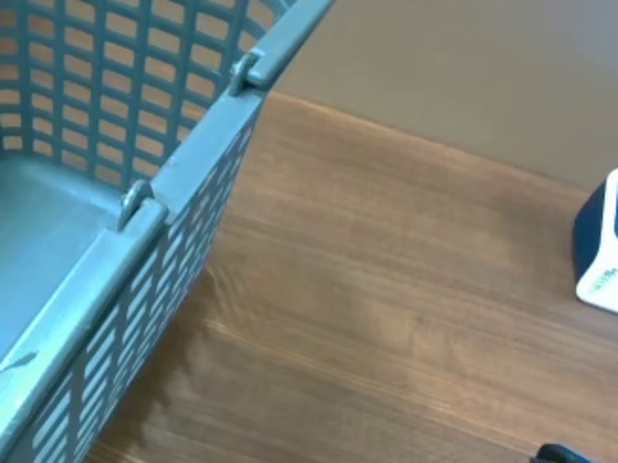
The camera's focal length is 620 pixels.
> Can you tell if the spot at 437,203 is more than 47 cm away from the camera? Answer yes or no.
yes
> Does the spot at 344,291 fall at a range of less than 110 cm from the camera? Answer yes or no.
yes
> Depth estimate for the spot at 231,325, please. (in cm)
roughly 51.5 cm
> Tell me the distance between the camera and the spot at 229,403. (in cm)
roughly 46.4 cm
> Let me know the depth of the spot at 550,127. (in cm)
roughly 74.1 cm
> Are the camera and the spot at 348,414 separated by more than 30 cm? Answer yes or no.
yes
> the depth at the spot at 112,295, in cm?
roughly 17.5 cm
